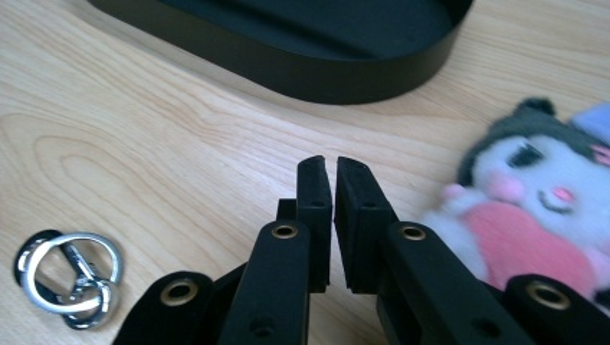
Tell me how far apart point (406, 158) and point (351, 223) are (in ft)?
0.29

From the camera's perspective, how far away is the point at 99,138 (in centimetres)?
15.8

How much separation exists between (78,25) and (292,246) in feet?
0.78

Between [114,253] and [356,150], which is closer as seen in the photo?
[114,253]

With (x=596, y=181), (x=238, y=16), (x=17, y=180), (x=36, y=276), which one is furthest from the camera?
(x=238, y=16)

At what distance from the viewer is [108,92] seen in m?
0.17

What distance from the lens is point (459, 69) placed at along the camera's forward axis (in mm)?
185

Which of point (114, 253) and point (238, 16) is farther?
point (238, 16)

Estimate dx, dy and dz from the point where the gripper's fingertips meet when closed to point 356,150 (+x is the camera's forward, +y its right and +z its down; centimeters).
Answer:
(4.2, 1.7, -1.7)

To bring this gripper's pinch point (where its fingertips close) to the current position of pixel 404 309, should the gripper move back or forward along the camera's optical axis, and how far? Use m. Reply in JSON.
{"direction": "back", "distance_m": 0.049}

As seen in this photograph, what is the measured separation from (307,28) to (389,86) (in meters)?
0.08

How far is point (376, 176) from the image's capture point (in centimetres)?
14.6

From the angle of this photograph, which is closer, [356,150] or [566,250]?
[566,250]

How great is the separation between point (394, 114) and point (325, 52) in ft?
0.19

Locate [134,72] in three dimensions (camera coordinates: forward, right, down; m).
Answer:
(0.184, -0.100, -0.059)

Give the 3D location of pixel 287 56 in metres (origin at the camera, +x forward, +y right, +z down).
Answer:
(0.149, -0.008, -0.055)

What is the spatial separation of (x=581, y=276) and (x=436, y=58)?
12.6 cm

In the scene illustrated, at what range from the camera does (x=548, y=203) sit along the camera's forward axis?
0.10 meters

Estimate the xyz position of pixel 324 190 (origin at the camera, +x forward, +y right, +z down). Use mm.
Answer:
(81, 5, 5)

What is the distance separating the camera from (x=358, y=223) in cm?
7.3

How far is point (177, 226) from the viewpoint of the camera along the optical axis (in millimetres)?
134

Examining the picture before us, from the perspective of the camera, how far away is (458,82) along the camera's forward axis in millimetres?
179

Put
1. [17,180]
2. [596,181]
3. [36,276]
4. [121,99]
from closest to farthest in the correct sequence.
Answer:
[596,181]
[36,276]
[17,180]
[121,99]

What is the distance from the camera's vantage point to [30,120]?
0.17 meters

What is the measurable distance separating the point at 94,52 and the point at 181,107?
3.15 inches

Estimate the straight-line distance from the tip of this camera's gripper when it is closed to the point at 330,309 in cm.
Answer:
4.5

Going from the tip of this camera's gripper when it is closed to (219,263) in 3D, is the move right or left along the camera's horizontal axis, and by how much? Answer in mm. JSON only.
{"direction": "left", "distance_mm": 43}
